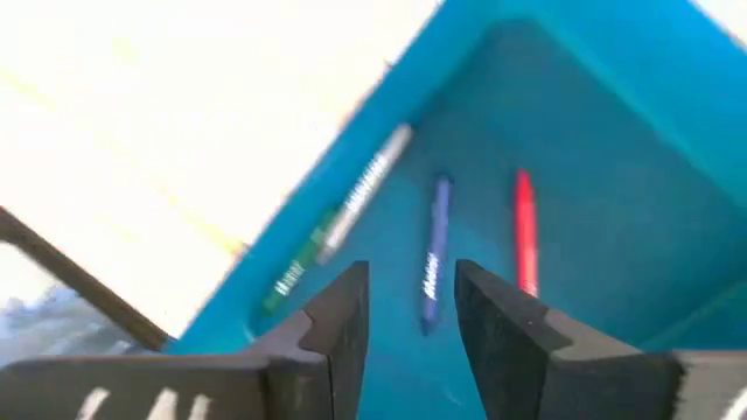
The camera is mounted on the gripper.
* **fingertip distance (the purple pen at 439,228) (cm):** 8.5
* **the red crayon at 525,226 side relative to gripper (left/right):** right
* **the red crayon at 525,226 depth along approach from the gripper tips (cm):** 7.4
